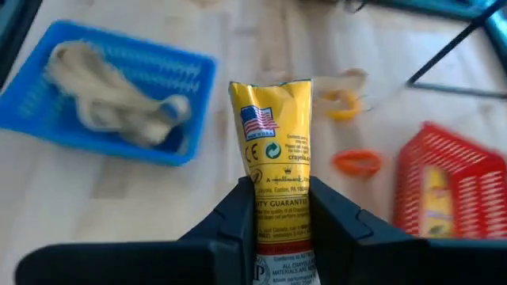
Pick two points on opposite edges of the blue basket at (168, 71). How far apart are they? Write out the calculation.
True size ≈ 15.3 cm
Opposite edges: (20, 71), (204, 117)
Size in the image = √((204 - 20)² + (117 - 71)²) = 190 px
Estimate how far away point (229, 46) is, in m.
0.343
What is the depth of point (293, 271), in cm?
8.5
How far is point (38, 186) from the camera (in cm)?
22.7
